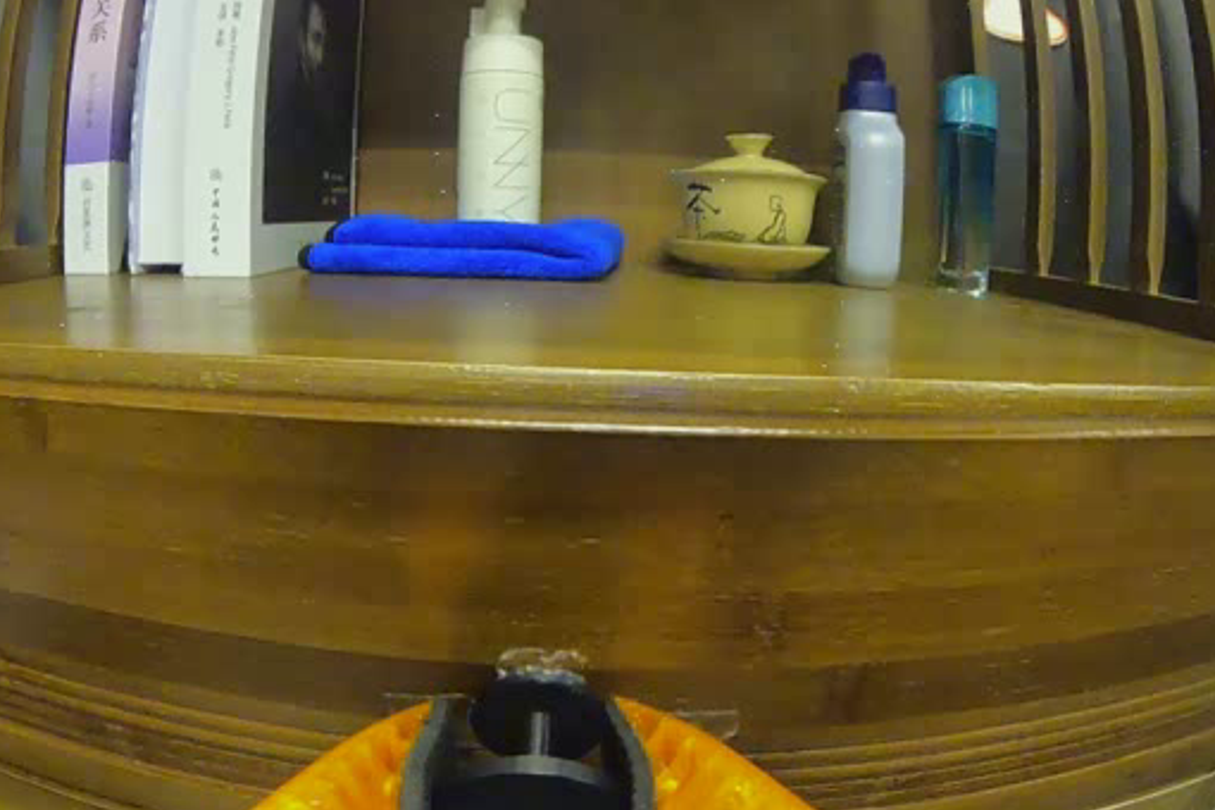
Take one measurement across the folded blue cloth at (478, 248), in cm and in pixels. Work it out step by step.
Physical size ≈ 14.1 cm
Edge pixels: (316, 244), (620, 252)
Apparent size = √((620 − 316)² + (252 − 244)²) = 304 px
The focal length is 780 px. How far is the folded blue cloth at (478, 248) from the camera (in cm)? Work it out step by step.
Distance = focal length × physical size / apparent size = 780 × 14.1 / 304 = 36.2 cm
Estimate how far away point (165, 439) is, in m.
0.141
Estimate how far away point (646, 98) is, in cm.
46.5
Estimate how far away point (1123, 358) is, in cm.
17.6
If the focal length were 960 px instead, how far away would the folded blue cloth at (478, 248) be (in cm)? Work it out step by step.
Distance = focal length × physical size / apparent size = 960 × 14.1 / 304 = 44.5 cm
